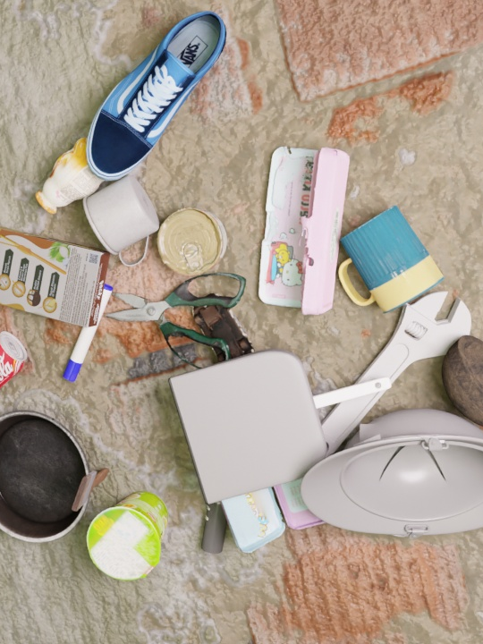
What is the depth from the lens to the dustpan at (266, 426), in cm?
100.5
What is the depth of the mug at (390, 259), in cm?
99.7
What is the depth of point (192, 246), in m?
1.04
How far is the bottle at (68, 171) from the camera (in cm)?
107.1
